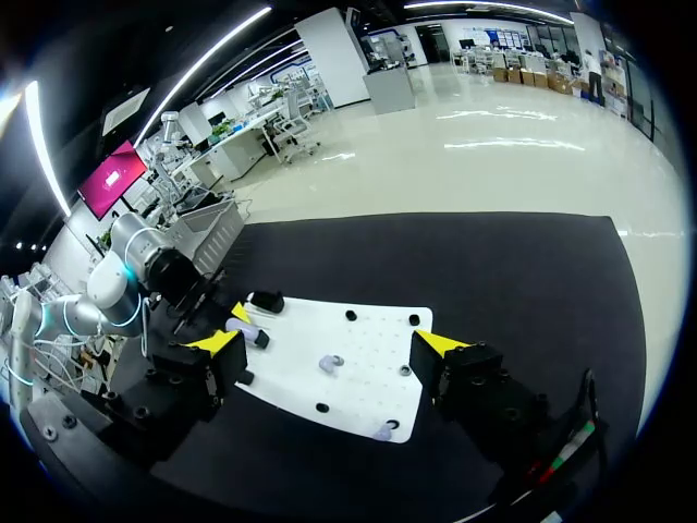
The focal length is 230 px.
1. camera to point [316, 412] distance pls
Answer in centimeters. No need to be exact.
22 cm
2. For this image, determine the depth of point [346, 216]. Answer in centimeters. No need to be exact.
44 cm
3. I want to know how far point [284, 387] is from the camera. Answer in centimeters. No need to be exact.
25 cm
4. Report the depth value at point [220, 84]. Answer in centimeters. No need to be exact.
412 cm
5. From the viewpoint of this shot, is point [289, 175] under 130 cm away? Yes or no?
No
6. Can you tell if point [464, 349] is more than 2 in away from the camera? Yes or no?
Yes
